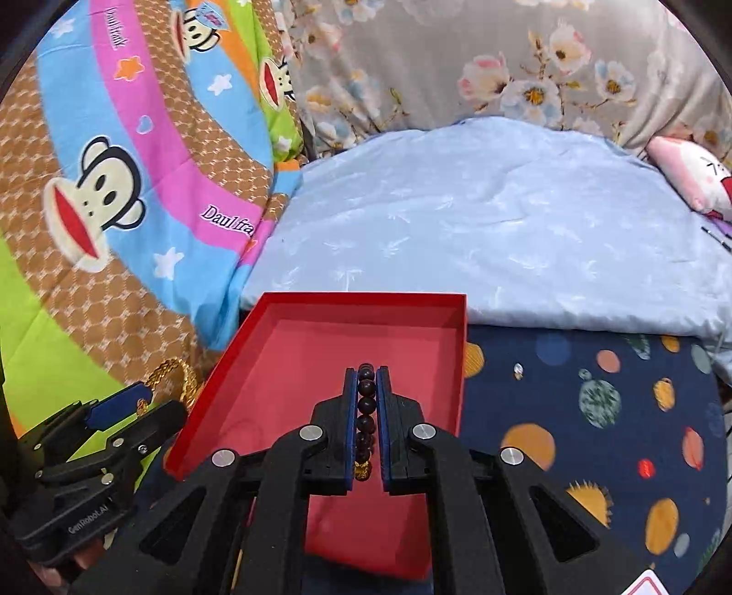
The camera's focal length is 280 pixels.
Measured from the camera, the spot at pixel (403, 313) is 29.7 centimeters away.
In camera coordinates, the navy planet-print sheet at (594, 412) has a depth of 18.6 centimeters.
The spot at pixel (392, 466) is at a depth of 6.6 centimeters.
Between the spot at pixel (147, 316) and the spot at pixel (548, 354), the one that comes first in depth is the spot at pixel (548, 354).
Out of the spot at pixel (544, 321) and the spot at pixel (294, 122), the one further from the camera is the spot at pixel (294, 122).
In this image, the depth of the spot at pixel (475, 81) is roughly 63.7 centimeters.
Measured point to point, the navy planet-print sheet at (594, 412) and the spot at pixel (475, 81) are 94.3 centimeters apart.
